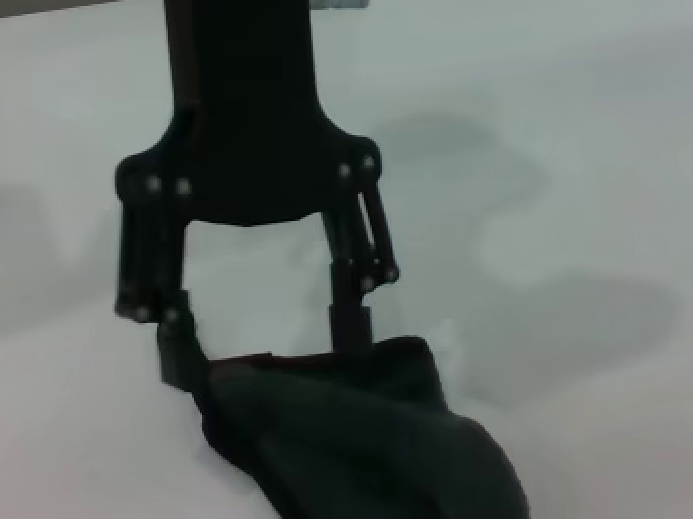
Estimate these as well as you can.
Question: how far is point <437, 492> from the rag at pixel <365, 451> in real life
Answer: Approximately 1.1 inches.

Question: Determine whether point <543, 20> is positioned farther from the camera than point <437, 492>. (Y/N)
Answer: Y

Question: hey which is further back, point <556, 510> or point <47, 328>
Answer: It would be point <47, 328>.

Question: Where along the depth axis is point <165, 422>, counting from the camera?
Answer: About 17.5 inches from the camera.

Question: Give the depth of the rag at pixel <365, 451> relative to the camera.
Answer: About 15.7 inches.

